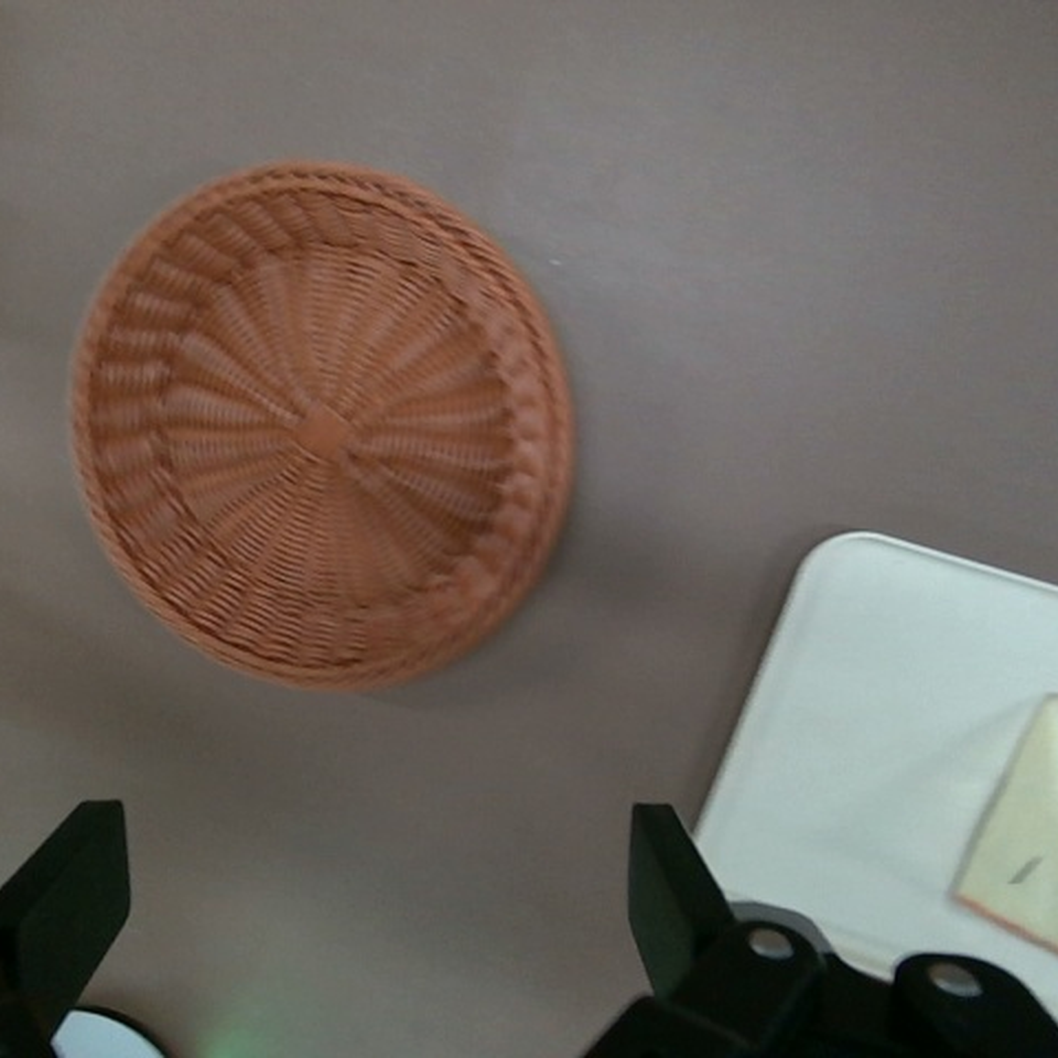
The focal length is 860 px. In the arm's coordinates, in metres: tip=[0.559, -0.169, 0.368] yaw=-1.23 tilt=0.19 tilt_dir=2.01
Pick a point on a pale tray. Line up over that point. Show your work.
Pale tray: pixel (862, 708)
Where the gripper would land: (528, 533)
Offset right in the picture ≈ 0.193 m
Offset up in the picture ≈ -0.112 m
Picture right, in the arm's axes = (cos(yaw), sin(yaw)) = (cos(-1.23), sin(-1.23)) = (0.334, -0.942)
Picture up, in the arm's axes = (-sin(yaw), cos(yaw)) = (0.942, 0.334)
Move = offset right × picture right + offset up × picture up = 0.193 × (0.334, -0.942) + (-0.112) × (0.942, 0.334) = (-0.041, -0.219) m
New position = tip + move = (0.559, -0.169) + (-0.041, -0.219) = (0.518, -0.388) m
Length of the move = √((-0.041)² + (-0.219)²) = 0.223 m
Lined up before moving (within 0.02 m)? 0.223 ≥ 0.02, so no
